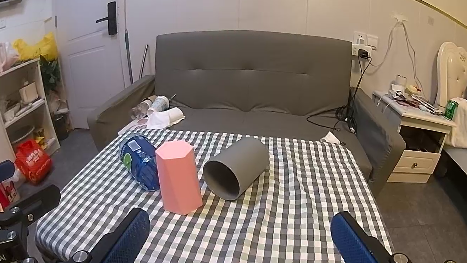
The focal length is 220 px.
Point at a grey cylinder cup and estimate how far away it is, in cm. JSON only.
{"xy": [248, 164], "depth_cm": 32.9}
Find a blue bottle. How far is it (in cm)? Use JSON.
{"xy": [136, 150], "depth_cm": 33.9}
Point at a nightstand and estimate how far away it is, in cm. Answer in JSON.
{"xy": [417, 158], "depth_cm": 100.5}
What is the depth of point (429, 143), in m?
1.02
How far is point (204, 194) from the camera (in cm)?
34.9
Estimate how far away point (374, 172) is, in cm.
78.8
